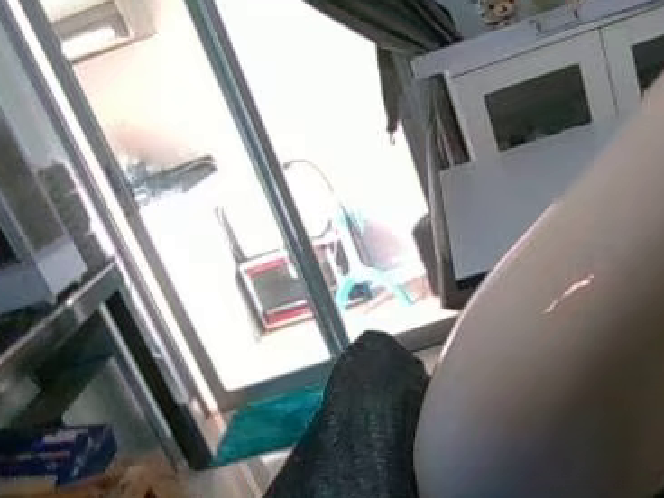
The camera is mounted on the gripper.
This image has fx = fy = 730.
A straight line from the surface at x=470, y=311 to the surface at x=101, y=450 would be 1.436 m long.
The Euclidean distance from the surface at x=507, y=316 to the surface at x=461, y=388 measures 0.008 m.
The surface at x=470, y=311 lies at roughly 0.071 m from the camera.
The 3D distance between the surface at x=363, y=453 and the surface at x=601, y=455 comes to 0.020 m.
